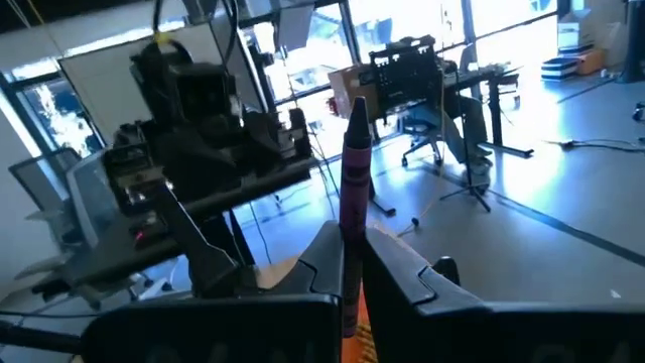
How far does the camera sit from the purple crayon at (352, 171)? -> 0.09 m
What's the z-distance of the spot at pixel (57, 295) from the camera? -> 1.64 m
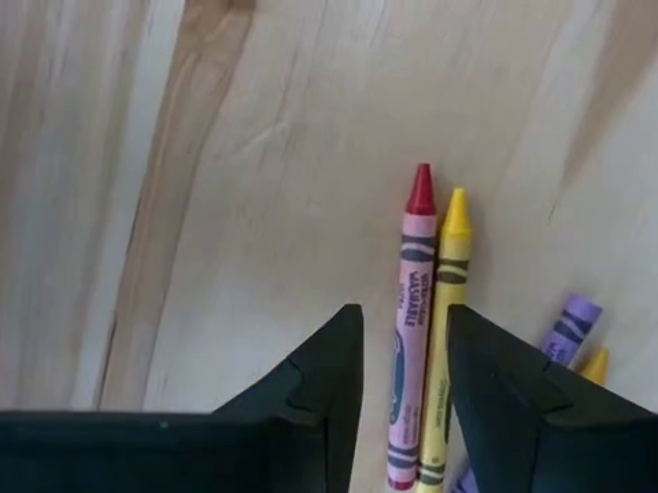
How far does the camera sit from the yellow crayon at (447, 289)? -> 0.11 m
What's the z-distance of the spot at pixel (354, 107) from the camera? -> 0.11 m
